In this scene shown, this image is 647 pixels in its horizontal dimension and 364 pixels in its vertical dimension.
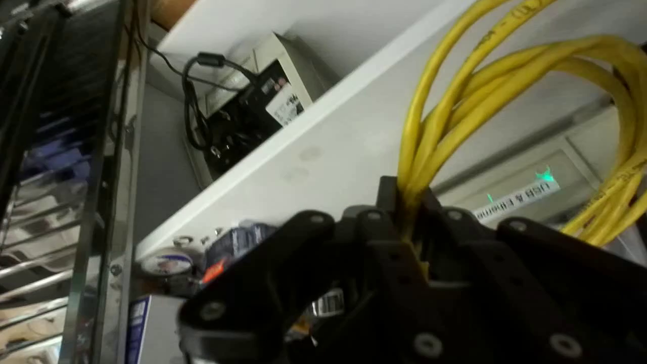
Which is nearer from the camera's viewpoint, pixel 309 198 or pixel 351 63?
pixel 309 198

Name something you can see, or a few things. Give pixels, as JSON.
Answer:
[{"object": "grey plastic box", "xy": [536, 167]}]

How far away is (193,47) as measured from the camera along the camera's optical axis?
577mm

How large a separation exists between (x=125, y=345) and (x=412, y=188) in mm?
296

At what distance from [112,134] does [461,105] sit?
1.336 ft

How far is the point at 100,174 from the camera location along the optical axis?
1.260 feet

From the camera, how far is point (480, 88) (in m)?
0.145

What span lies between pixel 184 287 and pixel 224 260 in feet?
0.211

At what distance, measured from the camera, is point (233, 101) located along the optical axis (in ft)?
1.869

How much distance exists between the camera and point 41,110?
50.1 cm

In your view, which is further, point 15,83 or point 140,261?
point 15,83

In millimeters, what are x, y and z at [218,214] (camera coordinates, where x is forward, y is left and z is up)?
(328, 95, -28)

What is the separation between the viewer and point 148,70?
0.579 metres

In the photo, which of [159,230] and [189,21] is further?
[189,21]

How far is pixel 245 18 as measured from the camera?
56.1 centimetres

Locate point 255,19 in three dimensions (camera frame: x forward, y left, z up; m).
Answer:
(0.565, 0.107, 0.249)

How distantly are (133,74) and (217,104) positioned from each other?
4.77 inches

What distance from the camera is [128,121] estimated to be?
1.486ft
